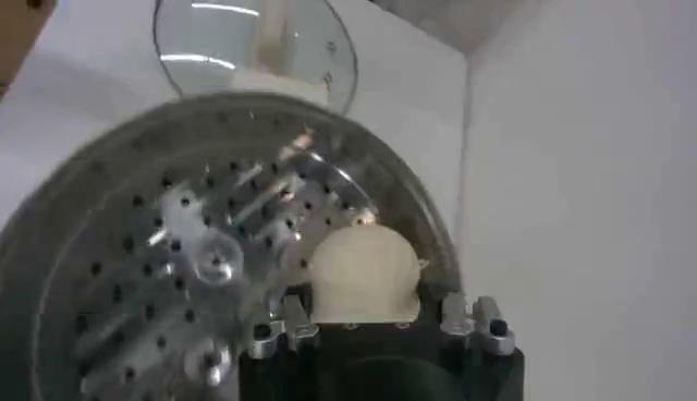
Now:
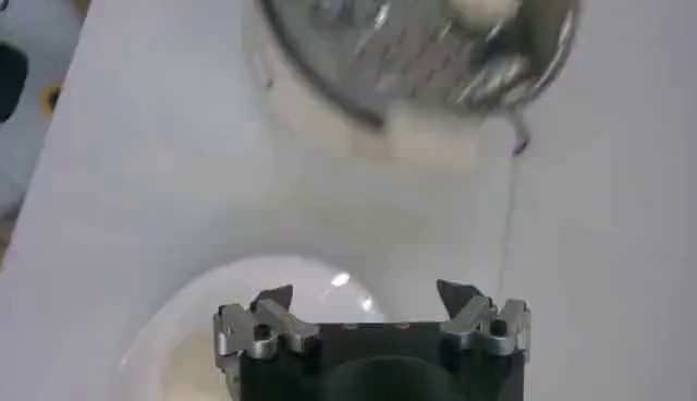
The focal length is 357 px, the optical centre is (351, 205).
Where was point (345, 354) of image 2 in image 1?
on the gripper
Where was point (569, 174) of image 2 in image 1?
out of view
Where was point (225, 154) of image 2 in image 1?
out of view
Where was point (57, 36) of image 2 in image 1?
out of view
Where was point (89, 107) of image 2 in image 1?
out of view
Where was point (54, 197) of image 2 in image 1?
out of view
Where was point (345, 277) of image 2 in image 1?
out of view
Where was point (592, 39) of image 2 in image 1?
[516, 260]
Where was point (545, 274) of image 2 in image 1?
out of view
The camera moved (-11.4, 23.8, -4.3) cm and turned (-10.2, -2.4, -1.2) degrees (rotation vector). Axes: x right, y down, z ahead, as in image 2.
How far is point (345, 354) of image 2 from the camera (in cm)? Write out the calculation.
Match in image 1: it moves with the camera, so can't triangulate
Depth by eye ≈ 12.1 cm
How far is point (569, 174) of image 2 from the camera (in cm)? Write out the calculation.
Match in image 1: out of view, so can't triangulate
Depth by eye ≈ 52.7 cm
